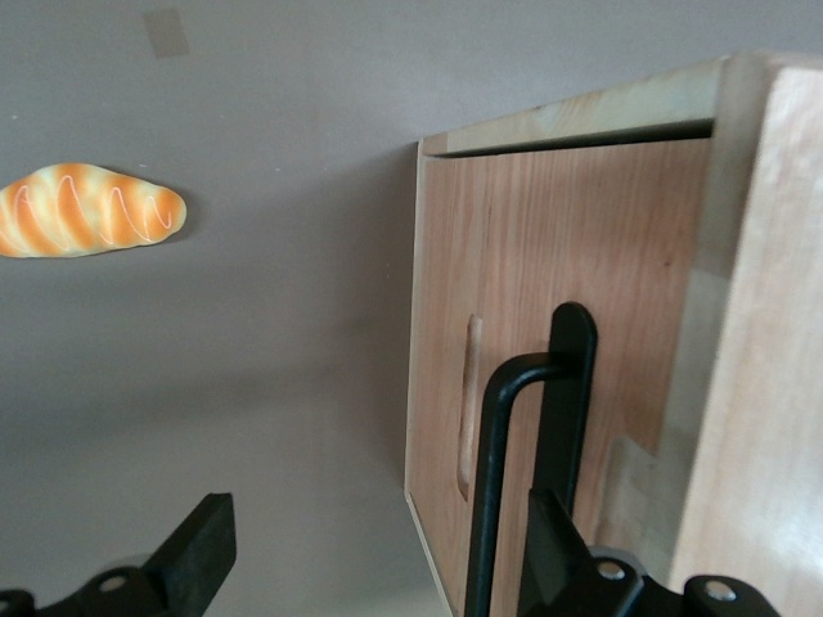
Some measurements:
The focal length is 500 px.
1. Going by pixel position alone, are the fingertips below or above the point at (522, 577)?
The fingertips appear above the point at (522, 577) in the photo.
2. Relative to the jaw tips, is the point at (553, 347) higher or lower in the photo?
The point at (553, 347) is higher in the photo.
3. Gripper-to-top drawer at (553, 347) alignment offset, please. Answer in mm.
68mm to the right and 33mm up.
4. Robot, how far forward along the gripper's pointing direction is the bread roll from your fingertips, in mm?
191mm from the fingertips.
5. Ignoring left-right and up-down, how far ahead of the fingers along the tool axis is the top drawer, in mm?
Approximately 42mm.
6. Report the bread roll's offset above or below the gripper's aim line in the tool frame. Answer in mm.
92mm up relative to the gripper axis.
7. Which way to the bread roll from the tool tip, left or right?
For the bread roll, it's left.
